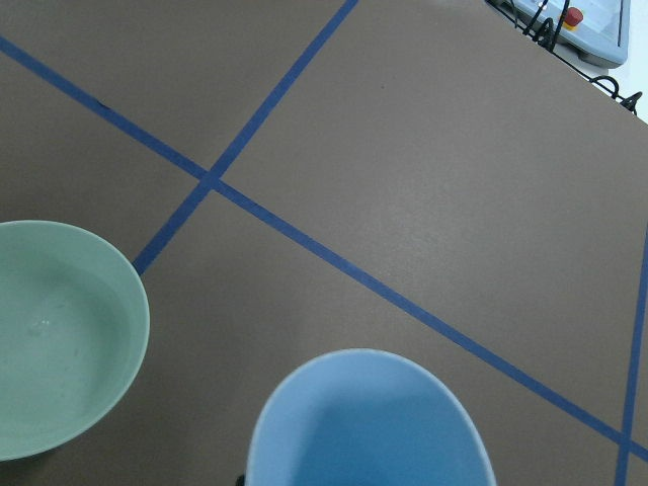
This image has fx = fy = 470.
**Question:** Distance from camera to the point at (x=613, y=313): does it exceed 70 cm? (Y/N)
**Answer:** N

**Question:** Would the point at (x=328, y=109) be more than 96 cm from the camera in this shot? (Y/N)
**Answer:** N

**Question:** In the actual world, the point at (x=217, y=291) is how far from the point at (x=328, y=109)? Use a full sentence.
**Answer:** The point at (x=217, y=291) and the point at (x=328, y=109) are 19.4 cm apart.

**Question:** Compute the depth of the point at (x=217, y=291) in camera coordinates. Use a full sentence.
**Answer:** Relative to the camera, the point at (x=217, y=291) sits at a depth of 31.8 cm.

